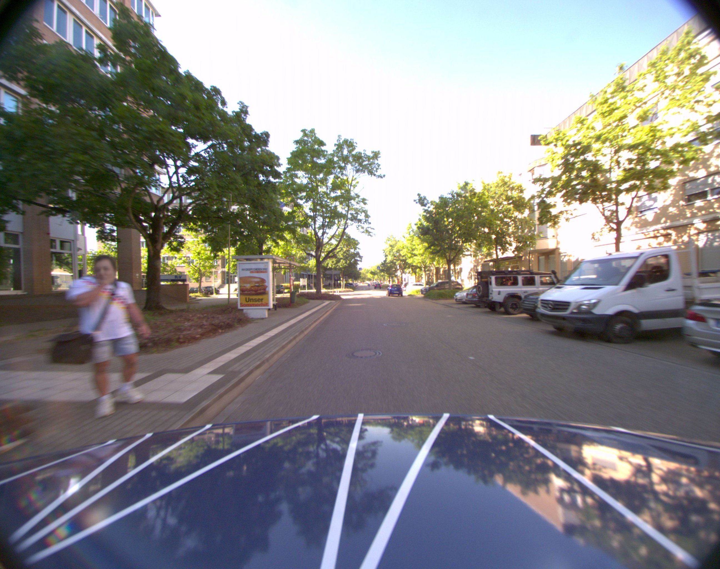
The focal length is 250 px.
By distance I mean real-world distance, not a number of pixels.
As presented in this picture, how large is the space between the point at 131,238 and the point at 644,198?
35.1 metres

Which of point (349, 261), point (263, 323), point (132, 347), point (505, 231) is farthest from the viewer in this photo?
point (349, 261)

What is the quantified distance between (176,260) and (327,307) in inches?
1038

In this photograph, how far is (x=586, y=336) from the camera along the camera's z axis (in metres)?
6.14

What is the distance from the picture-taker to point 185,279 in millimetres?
18825

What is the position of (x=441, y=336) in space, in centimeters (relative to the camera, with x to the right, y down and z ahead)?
(245, 151, 775)

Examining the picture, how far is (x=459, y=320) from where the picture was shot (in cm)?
1107

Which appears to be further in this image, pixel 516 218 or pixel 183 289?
pixel 516 218

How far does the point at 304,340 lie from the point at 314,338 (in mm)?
383

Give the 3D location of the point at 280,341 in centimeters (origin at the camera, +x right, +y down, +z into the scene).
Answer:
(-219, 147, 683)

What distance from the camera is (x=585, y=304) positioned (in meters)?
6.27

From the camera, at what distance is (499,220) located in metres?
23.4

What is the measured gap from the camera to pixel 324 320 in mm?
12080

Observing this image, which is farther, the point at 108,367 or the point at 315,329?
the point at 315,329

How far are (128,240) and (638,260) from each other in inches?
1050

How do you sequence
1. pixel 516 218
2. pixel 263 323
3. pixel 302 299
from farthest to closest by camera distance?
pixel 516 218, pixel 302 299, pixel 263 323

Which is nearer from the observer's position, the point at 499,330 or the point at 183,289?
the point at 499,330

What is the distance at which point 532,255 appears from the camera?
1065 inches

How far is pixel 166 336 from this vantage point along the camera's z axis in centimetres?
534

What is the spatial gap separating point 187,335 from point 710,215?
24.0m

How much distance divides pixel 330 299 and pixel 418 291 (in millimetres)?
13539

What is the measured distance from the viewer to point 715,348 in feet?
13.9

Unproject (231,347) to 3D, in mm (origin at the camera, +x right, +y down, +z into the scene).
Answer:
(-3121, 1453, 6073)
